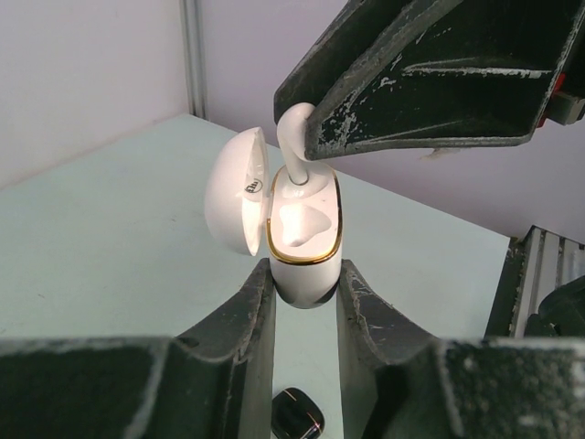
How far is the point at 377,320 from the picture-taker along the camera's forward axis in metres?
0.09

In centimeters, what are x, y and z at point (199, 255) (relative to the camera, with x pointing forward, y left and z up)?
(53.9, 12.4, -4.9)

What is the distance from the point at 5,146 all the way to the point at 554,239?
876 mm

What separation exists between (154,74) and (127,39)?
0.09 m

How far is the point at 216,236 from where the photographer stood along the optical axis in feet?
0.36

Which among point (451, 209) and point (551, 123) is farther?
point (451, 209)

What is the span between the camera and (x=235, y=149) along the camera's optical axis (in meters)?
0.12

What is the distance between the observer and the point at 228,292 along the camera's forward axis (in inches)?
19.39

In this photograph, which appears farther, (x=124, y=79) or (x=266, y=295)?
(x=124, y=79)

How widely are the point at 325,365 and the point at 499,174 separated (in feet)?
1.43

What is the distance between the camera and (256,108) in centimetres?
82.9

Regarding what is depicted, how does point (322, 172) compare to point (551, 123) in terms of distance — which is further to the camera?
point (551, 123)

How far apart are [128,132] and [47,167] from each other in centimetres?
16.5

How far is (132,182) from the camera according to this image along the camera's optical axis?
66.6cm

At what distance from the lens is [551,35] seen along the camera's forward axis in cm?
11.1

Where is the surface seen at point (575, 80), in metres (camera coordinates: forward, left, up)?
(0.125, -0.095, 0.047)

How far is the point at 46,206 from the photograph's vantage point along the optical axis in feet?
1.98
